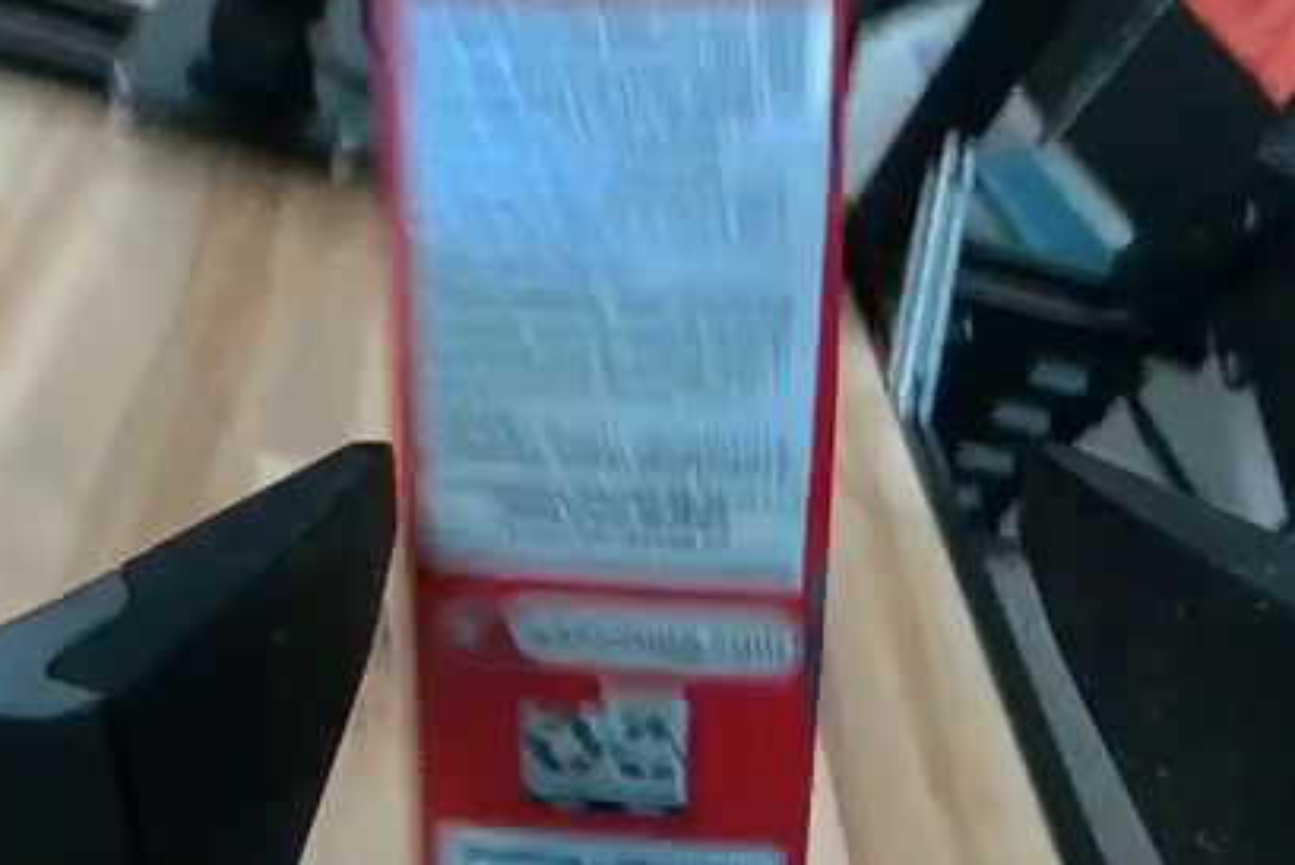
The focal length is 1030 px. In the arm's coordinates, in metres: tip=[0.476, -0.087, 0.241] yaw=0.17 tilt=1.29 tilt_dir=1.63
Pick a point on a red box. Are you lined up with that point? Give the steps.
Red box: pixel (609, 11)
Spot straight below the gripper: (721, 494)
Offset right in the image ≈ -0.028 m
Offset up in the image ≈ 0.009 m
Image right, in the arm's axes = (cos(yaw), sin(yaw)) = (cos(0.17), sin(0.17)) = (0.986, 0.169)
Image up, in the arm's axes = (-sin(yaw), cos(yaw)) = (-0.169, 0.986)
Move = offset right · image right + offset up · image up = -0.028 · (0.986, 0.169) + 0.009 · (-0.169, 0.986) = (-0.029, 0.004) m
New position = tip + move = (0.476, -0.087) + (-0.029, 0.004) = (0.447, -0.083) m
Distance to move = √((-0.029)² + 0.004²) = 0.029 m
Lined up (within 0.02 m)? 0.029 ≥ 0.02, so no
